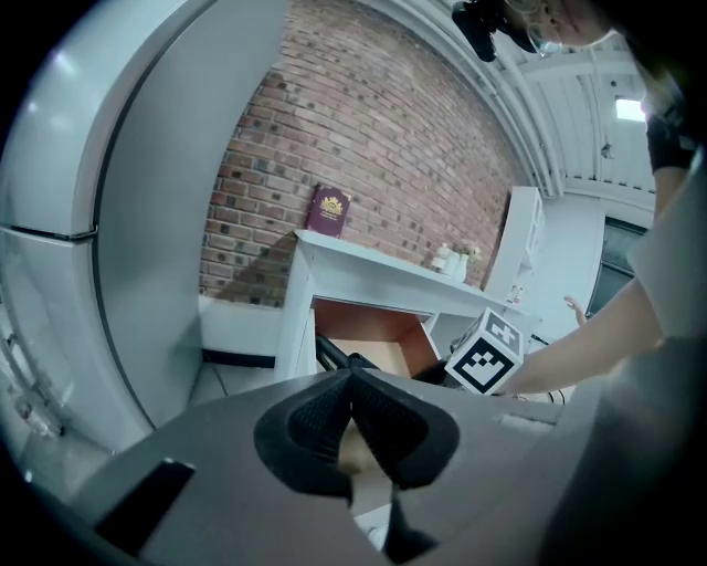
Give me the direct distance from the drawer near (376, 338) to the spot at (314, 241). No need to be exact. Reply in plain English.
The spot at (314, 241) lies at a distance from the drawer near (376, 338) of about 13 inches.

What distance separates the spot at (457, 296) from the spot at (440, 243)? No need to be exact. Reply in plain English.
A string stretched from the spot at (457, 296) to the spot at (440, 243) would measure 32 inches.

What depth would a depth sensor at the camera report for the spot at (298, 343)? No need to be exact. Reply in plain English.
Looking through the camera, the spot at (298, 343) is about 11 inches away.

What's the distance to the drawer near (376, 338) from the camera position? No need to be exact. Reply in plain English.
From the lens, the drawer near (376, 338) is about 16 inches away.

Can you tell me which is farther away, the spot at (198, 255) or the spot at (440, 243)? Reply in plain English.
Checking the spot at (198, 255) against the spot at (440, 243), the farther from the camera turns out to be the spot at (440, 243).

